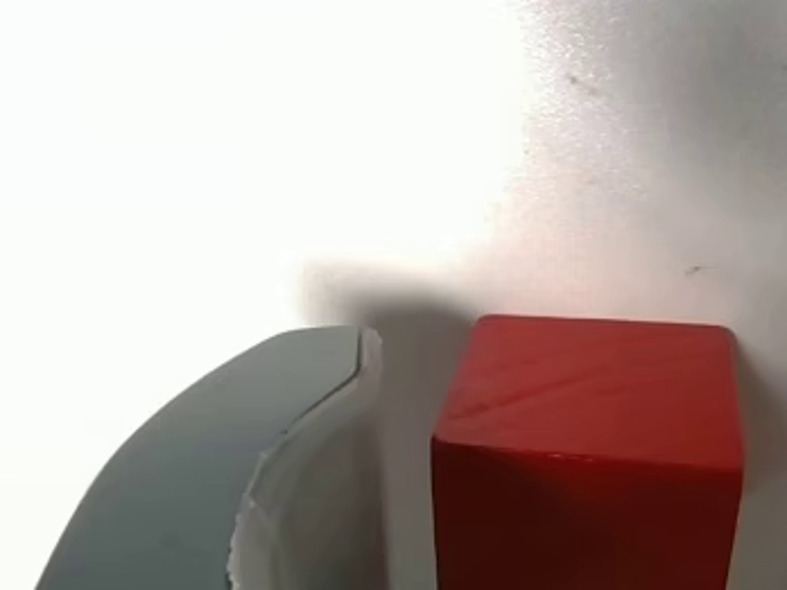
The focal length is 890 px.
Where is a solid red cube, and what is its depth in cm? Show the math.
Location: (589, 435)
Endpoints: (432, 492), (737, 508)
Apparent size = sqrt((737 - 432)**2 + (508 - 492)**2) = 305 px
Actual size ~ 3.9 cm
Depth = focal length * actual size / apparent size = 890 * 3.9 / 305 = 11.4 cm
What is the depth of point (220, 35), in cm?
13.9
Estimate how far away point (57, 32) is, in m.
0.146
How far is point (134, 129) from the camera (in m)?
0.152
